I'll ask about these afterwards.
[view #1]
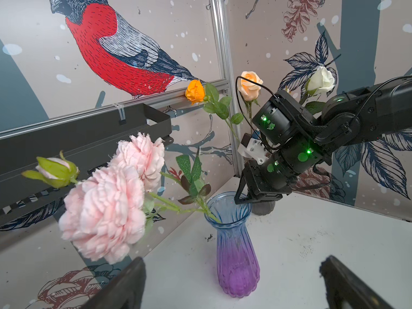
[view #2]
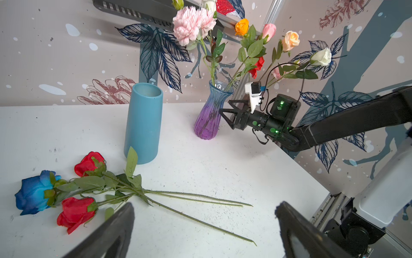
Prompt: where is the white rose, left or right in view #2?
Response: Right.

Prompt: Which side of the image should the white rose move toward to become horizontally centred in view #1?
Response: Left.

